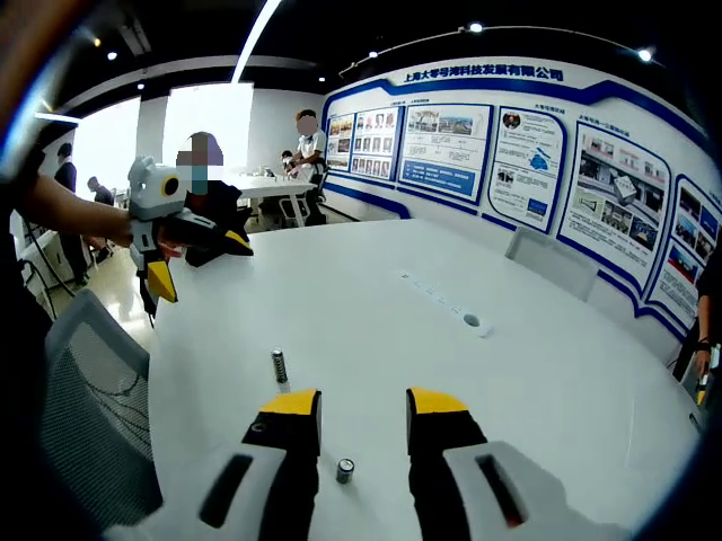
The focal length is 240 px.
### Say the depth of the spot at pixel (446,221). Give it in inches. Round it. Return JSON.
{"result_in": 96}

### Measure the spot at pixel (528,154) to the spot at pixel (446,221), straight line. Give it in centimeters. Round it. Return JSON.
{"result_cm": 117}

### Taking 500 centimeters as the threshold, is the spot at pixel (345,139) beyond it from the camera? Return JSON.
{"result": false}

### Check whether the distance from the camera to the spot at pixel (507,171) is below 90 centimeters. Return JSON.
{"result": false}

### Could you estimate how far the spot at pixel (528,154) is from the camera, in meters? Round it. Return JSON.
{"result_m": 1.48}

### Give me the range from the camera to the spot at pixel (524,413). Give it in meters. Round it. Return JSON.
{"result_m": 0.26}

